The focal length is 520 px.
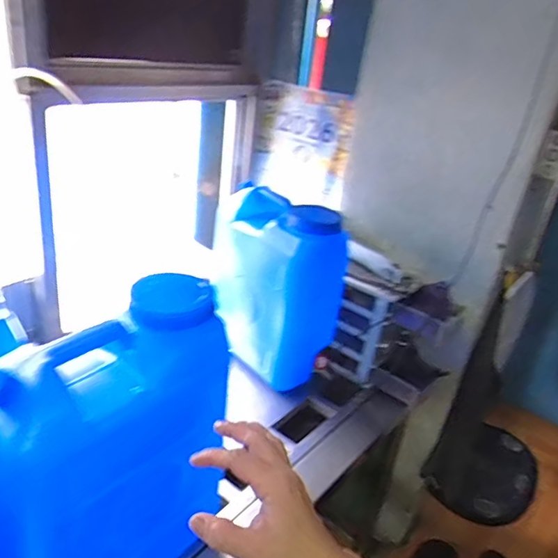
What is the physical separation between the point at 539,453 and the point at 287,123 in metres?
2.09

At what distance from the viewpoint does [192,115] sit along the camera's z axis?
1.90 m

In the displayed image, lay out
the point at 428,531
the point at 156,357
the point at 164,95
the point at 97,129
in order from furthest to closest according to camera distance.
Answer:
the point at 97,129 → the point at 428,531 → the point at 164,95 → the point at 156,357

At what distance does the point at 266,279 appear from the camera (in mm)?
1192

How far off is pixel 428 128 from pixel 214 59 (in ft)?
2.53

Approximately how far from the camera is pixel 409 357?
1.47 meters

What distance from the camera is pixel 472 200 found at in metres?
1.18

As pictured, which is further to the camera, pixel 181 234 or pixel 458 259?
pixel 181 234

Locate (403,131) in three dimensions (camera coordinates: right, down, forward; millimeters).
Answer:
(296, -349, 1227)

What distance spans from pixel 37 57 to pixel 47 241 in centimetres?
38.7

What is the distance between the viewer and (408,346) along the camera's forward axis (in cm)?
143.5

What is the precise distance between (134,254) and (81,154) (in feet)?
1.53

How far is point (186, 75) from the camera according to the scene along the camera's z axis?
4.552 ft

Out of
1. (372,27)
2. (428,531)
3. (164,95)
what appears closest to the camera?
(372,27)

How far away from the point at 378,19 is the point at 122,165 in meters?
1.24

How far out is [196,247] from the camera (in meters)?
2.08

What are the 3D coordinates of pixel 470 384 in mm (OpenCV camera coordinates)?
(662, 364, 1787)

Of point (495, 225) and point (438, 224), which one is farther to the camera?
point (438, 224)

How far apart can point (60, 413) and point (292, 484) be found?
0.28m

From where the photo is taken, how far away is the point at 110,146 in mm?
2083

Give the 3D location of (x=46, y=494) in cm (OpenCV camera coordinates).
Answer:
(-27.2, 25.2, 60.6)

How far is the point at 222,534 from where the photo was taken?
1.277 feet

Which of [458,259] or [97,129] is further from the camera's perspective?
[97,129]
